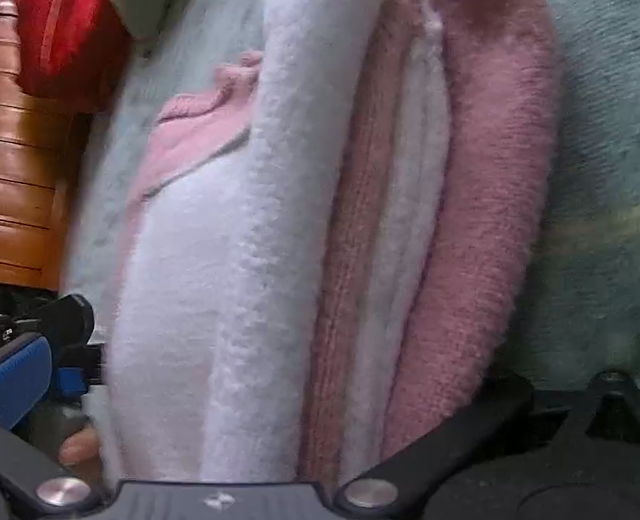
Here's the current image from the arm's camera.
> Determine whether the point at (305, 148) is positioned at a distance of less than 3.9 centimetres from the camera. True or false?
false
> How far does the camera sit from the point at (24, 27)?
109.9 centimetres
> Give the depth of the point at (279, 182) relative to the camera.
9.2 centimetres
> Give the depth of the point at (439, 403) relative to the camera.
8.7 centimetres
> depth from camera for the point at (80, 248)
101.1 centimetres
> Which is closest to the camera between the point at (13, 177) and the point at (45, 64)?
the point at (45, 64)
> What's the 3D distance the point at (439, 403) to the point at (13, 177)?
156.6 centimetres
